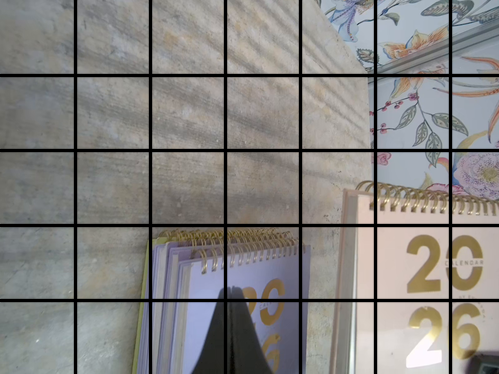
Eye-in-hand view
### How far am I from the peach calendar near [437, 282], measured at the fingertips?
14.9 cm

